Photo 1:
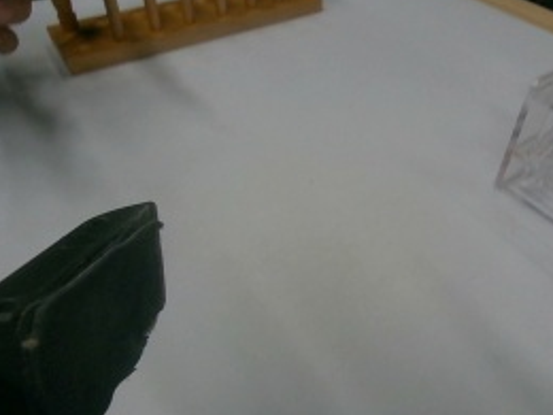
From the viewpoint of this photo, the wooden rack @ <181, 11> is 413 mm away.
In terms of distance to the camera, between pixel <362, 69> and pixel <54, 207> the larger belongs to pixel <362, 69>.
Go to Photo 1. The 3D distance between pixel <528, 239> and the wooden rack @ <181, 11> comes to 338 mm.
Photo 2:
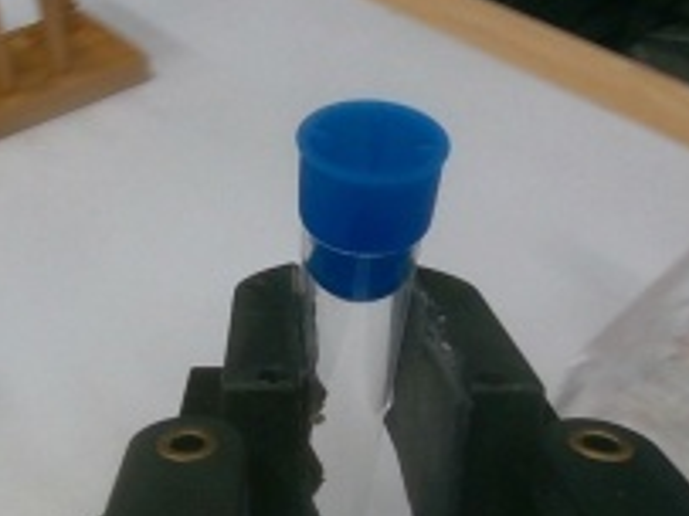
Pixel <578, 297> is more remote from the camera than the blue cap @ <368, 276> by 223 mm.
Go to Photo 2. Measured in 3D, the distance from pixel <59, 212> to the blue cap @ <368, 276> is 266 mm.
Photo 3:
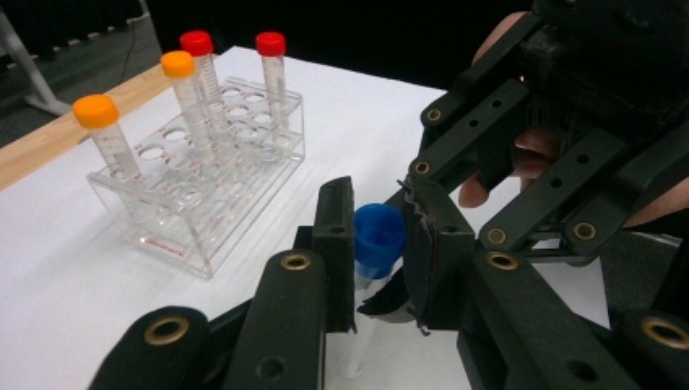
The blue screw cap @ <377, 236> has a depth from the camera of 98 mm.
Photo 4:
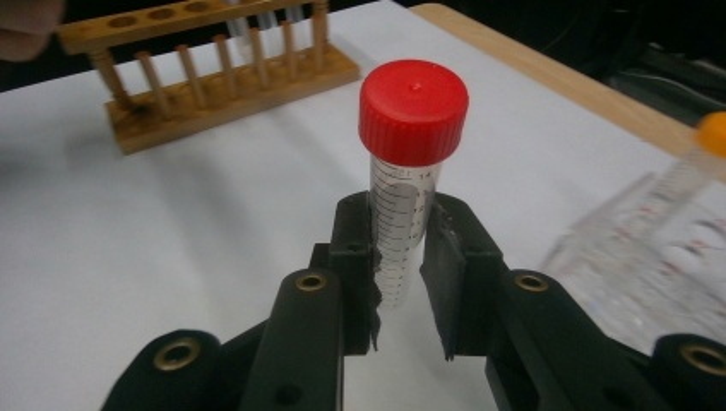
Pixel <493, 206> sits 284 mm from the camera.
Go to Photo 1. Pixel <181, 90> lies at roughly 365 mm from the camera.
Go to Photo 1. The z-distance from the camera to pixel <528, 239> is 241 mm.
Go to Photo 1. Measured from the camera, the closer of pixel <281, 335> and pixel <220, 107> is pixel <281, 335>.
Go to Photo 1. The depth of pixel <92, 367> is 71 mm.
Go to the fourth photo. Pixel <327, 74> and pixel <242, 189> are 162 mm apart.
